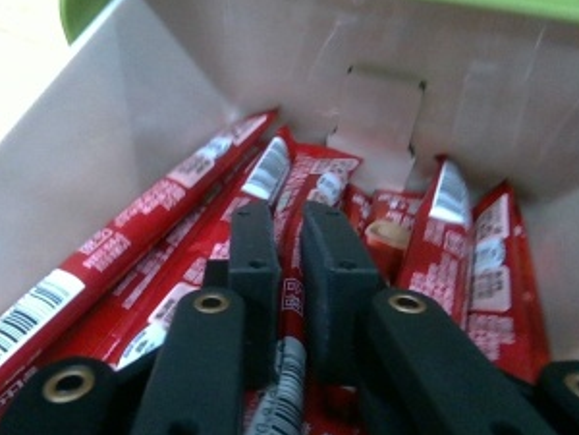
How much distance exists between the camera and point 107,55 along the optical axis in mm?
105

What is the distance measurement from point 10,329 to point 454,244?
0.387ft

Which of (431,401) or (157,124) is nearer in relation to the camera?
(431,401)

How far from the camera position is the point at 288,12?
0.13 meters

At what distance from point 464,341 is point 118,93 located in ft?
0.34

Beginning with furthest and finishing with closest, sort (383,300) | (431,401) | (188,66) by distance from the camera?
(188,66) > (383,300) > (431,401)

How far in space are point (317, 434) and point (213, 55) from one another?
0.406ft

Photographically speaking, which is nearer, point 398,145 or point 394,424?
point 394,424

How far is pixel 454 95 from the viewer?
136 mm

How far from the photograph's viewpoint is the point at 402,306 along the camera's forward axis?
7.5cm

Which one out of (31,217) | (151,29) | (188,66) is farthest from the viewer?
(188,66)

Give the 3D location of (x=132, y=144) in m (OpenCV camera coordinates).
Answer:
(-0.049, -0.023, 0.126)

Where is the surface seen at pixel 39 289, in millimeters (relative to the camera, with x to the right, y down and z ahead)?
(-57, 16, 90)

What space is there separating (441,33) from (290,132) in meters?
0.07

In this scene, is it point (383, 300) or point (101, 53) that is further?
point (101, 53)

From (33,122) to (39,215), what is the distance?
0.077ft

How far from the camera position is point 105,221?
12.4cm

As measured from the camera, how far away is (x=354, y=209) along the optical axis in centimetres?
15.1

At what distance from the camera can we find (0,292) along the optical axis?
9.3 cm

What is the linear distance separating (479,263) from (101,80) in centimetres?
12.0

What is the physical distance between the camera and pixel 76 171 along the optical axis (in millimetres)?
107

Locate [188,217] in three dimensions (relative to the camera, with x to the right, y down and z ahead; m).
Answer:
(-0.032, 0.000, 0.129)

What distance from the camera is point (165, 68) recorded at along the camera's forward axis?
0.425ft
